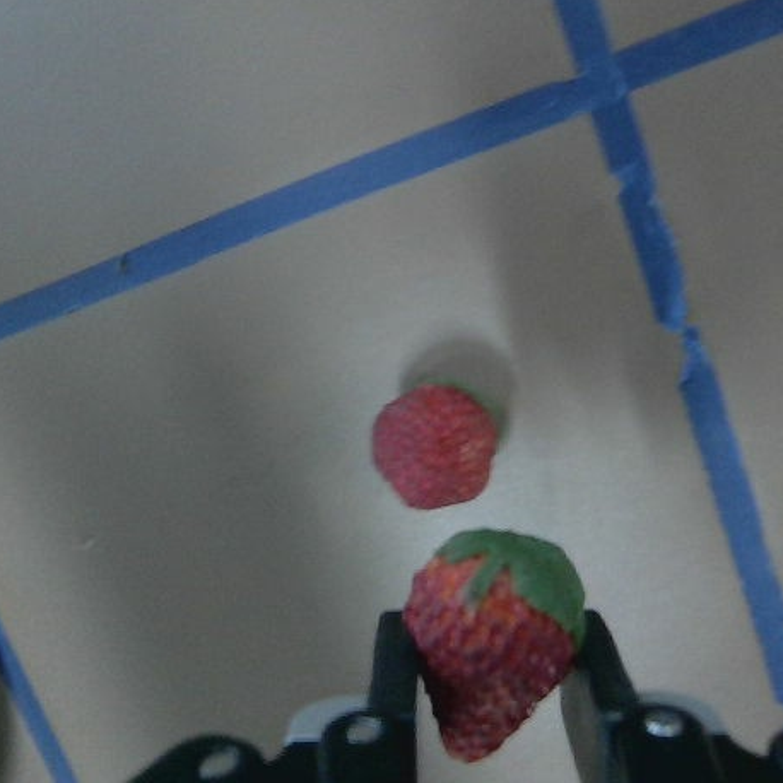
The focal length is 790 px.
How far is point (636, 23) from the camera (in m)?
0.18
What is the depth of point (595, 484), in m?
0.21
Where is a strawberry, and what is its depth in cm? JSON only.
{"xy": [493, 611], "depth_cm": 13.6}
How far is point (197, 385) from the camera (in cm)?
22.6
